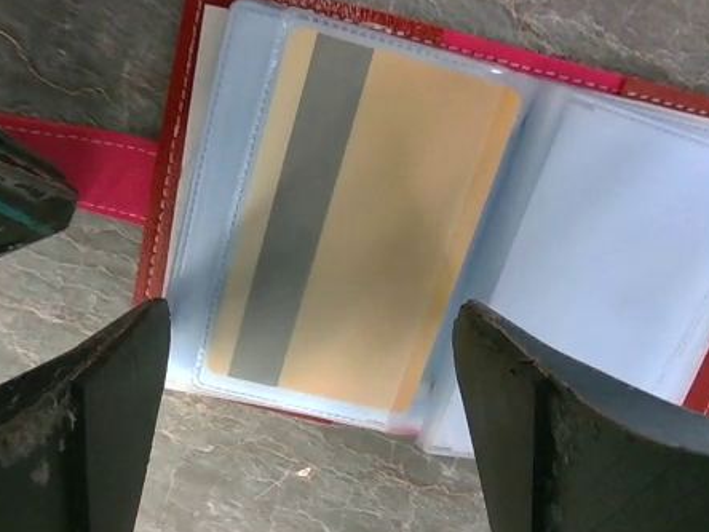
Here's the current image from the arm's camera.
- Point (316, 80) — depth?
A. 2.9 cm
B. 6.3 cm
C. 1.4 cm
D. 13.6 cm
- D.
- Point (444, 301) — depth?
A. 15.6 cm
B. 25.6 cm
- A.
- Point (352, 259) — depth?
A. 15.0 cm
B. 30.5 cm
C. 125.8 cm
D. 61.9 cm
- A.
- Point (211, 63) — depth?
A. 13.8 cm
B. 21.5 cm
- A.
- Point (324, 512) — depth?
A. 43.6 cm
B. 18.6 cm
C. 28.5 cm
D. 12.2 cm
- B.
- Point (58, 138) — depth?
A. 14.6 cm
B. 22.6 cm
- A.
